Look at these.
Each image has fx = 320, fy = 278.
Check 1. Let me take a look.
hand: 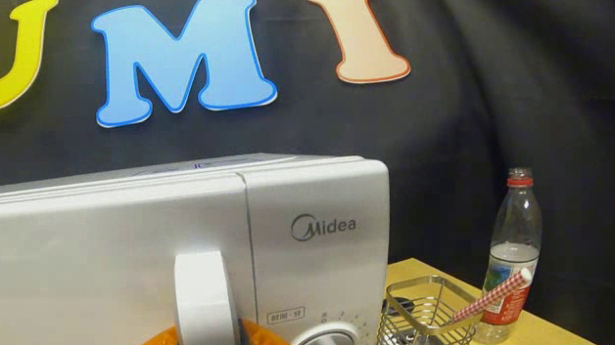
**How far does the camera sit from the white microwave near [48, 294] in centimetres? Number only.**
10

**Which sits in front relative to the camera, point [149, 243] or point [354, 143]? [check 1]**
point [149, 243]

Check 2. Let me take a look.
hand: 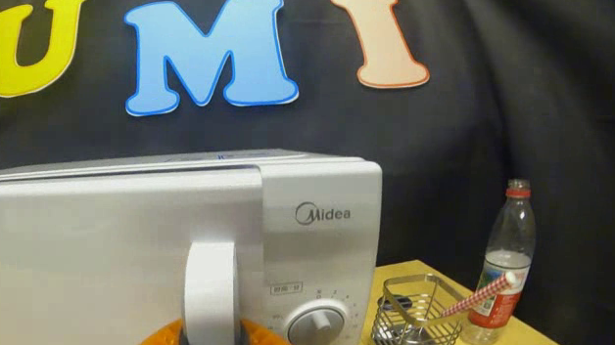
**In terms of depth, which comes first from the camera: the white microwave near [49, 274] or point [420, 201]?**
white microwave near [49, 274]

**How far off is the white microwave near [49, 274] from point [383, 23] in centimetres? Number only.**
76

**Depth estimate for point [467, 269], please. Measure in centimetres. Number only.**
66

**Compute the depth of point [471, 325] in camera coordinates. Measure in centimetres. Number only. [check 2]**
33

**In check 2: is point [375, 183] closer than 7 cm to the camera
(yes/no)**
No

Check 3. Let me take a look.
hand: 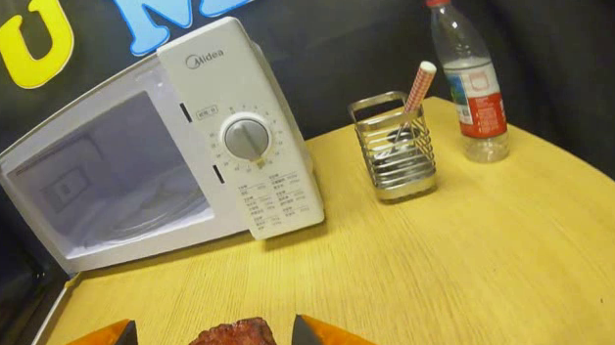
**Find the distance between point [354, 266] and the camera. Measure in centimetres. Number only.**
27

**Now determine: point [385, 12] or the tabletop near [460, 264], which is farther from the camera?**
point [385, 12]

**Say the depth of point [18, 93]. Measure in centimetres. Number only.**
61

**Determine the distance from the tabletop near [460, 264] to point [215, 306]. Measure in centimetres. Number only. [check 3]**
22

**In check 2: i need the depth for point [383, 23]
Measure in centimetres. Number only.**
65

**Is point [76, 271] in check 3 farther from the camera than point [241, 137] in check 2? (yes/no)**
No

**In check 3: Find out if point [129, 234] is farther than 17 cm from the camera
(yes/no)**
Yes

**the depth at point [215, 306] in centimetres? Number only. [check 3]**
26

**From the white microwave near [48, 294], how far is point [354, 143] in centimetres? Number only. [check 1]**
55

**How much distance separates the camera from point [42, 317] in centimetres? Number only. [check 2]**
11

